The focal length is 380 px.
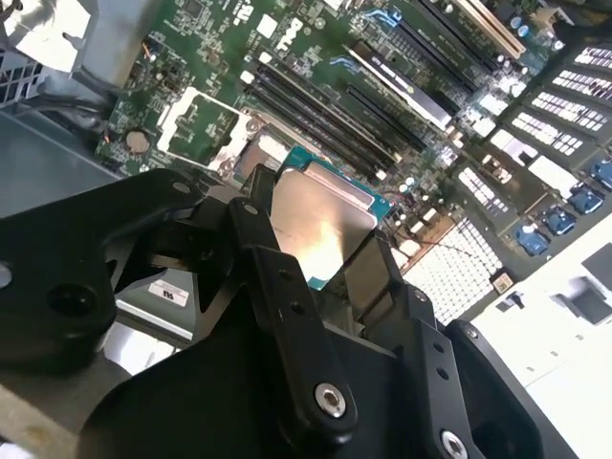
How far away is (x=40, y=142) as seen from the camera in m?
0.34

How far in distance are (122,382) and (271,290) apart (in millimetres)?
31

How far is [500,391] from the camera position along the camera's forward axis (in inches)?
3.67

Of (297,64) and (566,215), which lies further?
(297,64)

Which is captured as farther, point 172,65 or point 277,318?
point 172,65

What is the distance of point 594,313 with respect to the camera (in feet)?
1.46

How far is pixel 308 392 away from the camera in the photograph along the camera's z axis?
0.06 m

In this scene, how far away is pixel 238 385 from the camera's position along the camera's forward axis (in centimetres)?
6.7

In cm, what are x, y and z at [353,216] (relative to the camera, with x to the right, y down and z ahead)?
(1.8, -0.5, 14.3)

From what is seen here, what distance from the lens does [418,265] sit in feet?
1.19

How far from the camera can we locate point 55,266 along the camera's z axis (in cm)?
6.5

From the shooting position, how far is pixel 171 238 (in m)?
0.10

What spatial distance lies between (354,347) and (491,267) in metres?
0.24

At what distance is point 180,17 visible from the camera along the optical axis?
0.29 metres

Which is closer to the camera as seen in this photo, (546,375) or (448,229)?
(448,229)

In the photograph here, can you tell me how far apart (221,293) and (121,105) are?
0.30m

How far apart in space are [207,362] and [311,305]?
2.5cm

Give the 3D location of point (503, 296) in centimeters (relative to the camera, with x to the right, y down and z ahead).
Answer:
(13.2, 4.5, 25.0)

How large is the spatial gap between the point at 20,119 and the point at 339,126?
0.28 metres

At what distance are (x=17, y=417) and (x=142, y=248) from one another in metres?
0.05

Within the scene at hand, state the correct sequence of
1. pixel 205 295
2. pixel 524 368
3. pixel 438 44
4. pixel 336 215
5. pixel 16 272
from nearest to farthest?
pixel 16 272 → pixel 205 295 → pixel 336 215 → pixel 438 44 → pixel 524 368

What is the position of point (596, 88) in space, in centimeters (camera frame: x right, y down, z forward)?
(20.5, -9.9, 26.4)

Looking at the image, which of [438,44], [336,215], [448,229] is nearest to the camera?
[336,215]
